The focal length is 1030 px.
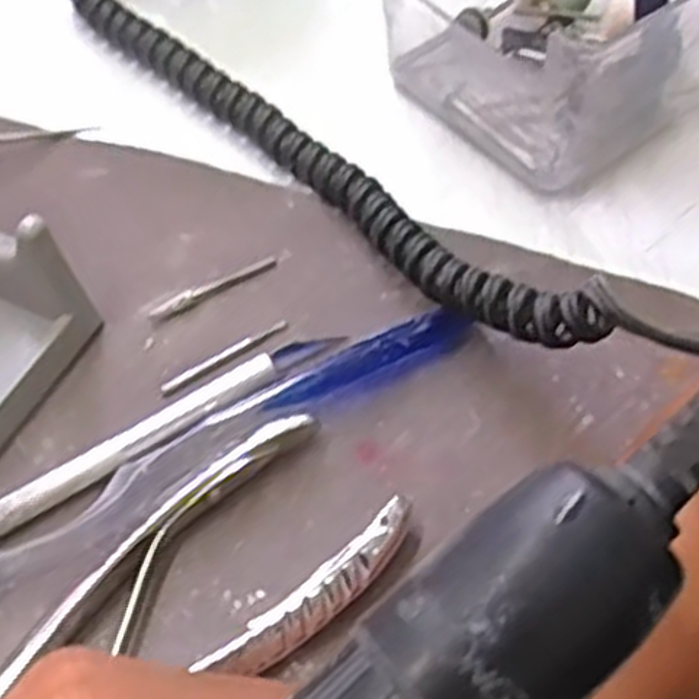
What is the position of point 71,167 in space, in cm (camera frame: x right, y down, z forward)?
(-9.2, -5.9, 35.1)

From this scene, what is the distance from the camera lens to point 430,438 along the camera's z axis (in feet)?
0.936

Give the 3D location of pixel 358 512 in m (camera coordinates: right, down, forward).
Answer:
(0.002, 0.043, 0.269)

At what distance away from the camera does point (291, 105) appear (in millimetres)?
402

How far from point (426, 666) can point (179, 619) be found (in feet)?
0.454

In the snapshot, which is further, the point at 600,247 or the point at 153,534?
the point at 600,247

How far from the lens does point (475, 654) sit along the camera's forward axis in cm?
12.4

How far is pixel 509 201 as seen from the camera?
0.351 meters

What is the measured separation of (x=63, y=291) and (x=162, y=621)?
0.100 metres

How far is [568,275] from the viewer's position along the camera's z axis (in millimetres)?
323

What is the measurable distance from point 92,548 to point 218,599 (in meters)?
0.037

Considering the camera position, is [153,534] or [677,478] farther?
[153,534]

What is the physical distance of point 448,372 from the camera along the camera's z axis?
0.298m

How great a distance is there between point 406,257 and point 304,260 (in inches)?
1.35

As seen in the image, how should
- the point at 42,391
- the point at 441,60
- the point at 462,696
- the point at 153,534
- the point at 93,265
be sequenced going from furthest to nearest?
the point at 441,60
the point at 93,265
the point at 42,391
the point at 153,534
the point at 462,696

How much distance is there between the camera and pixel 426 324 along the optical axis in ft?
0.996

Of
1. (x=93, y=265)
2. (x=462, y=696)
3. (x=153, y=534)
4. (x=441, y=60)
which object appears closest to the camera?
(x=462, y=696)

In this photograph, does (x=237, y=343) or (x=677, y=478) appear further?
(x=237, y=343)

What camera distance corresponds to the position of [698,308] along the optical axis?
1.030 feet

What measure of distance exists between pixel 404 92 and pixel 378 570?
18.9 centimetres

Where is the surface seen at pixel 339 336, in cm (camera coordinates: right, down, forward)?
(-0.3, -0.3, 30.8)

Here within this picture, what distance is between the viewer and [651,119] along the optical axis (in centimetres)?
35.5

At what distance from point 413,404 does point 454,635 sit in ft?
0.549
